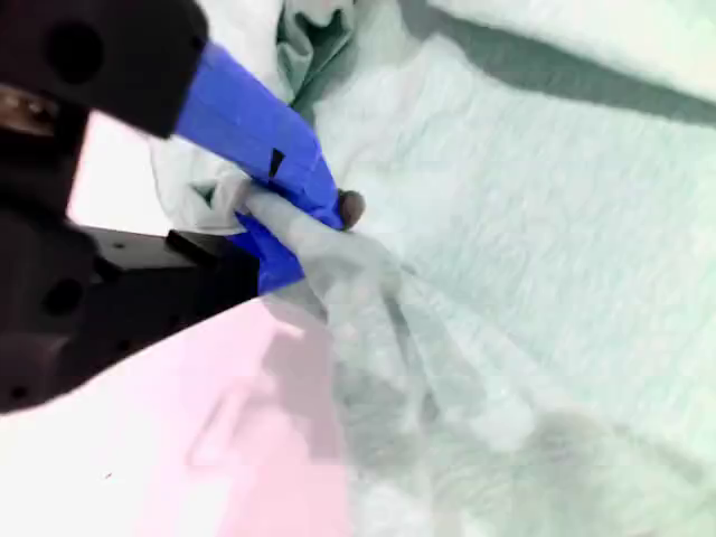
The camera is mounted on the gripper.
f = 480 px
How far do you reckon pixel (93, 206) is from pixel (129, 476)?
A) 12.9 cm
B) 6.7 cm
C) 46.9 cm
D) 24.5 cm
=> A
Is pixel (163, 446) nearer the camera than pixel (93, 206) is?
A) No
B) Yes
=> B
From the camera's point of view, is pixel (190, 432) or pixel (337, 499) farther away?
A) pixel (337, 499)
B) pixel (190, 432)
=> B
What distance separates pixel (323, 508) from the camera?
A) 7.0 cm
B) 3.5 cm
C) 13.6 cm
D) 26.7 cm
=> C
Determine whether pixel (204, 368) is located at a distance greater than 10 cm from the camera.
A) Yes
B) No
=> A
